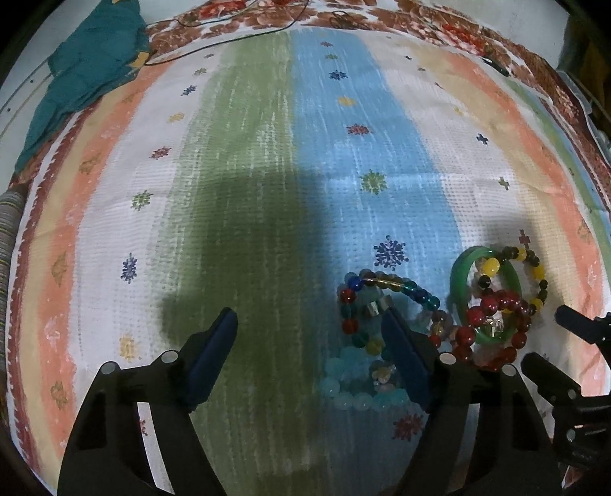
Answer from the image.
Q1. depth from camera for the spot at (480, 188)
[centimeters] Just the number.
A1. 16.4

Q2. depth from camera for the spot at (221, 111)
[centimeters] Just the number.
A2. 19.9

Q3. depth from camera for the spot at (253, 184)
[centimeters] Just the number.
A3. 16.6

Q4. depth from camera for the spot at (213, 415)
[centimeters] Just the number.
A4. 10.6

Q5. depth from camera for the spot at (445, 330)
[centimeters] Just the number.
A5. 12.4

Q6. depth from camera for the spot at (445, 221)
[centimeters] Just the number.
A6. 15.3

